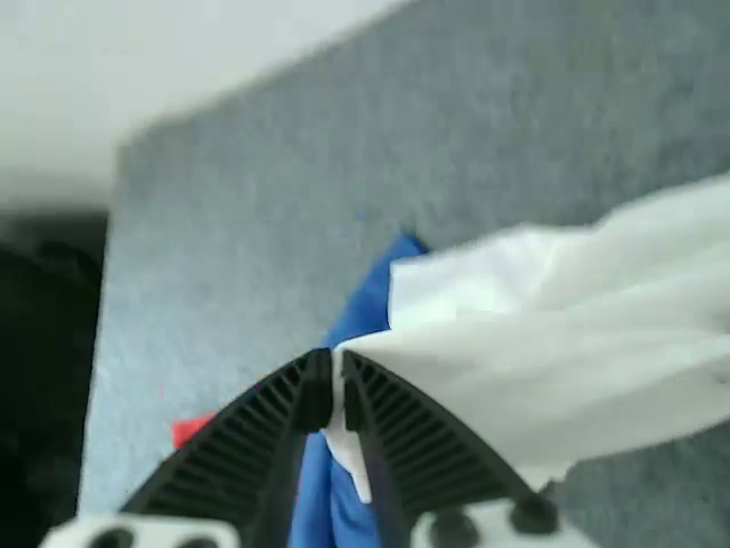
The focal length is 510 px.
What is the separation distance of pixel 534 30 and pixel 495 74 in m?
0.042

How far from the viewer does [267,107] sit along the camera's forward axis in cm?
49.9

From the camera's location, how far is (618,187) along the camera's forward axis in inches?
12.91

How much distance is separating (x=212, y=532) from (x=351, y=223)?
0.350 meters

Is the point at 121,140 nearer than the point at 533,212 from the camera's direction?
No

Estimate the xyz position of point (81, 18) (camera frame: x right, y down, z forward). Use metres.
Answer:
(-0.251, -0.229, 0.460)

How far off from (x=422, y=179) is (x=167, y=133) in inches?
12.53

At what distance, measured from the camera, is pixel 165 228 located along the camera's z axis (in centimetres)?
51.6

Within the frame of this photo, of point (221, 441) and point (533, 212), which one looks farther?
point (533, 212)

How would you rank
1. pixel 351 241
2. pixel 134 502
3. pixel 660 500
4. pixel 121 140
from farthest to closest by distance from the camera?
1. pixel 121 140
2. pixel 351 241
3. pixel 660 500
4. pixel 134 502

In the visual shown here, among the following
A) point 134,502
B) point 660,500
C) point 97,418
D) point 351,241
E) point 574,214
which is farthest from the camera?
point 97,418

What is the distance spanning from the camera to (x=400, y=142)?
0.414 meters

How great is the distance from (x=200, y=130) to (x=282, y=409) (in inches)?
19.25

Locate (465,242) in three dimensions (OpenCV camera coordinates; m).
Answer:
(0.073, -0.023, 0.363)

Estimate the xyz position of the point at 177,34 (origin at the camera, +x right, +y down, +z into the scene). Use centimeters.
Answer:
(-17.3, -22.4, 48.2)

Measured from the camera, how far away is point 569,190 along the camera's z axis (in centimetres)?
34.1

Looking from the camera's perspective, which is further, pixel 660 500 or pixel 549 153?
pixel 549 153

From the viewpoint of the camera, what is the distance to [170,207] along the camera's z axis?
1.712 ft

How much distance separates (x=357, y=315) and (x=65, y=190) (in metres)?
0.508

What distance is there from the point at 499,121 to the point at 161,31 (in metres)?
0.323

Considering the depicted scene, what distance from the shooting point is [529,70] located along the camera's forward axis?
38.0cm

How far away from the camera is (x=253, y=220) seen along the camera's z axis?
464mm

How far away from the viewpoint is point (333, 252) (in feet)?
1.355
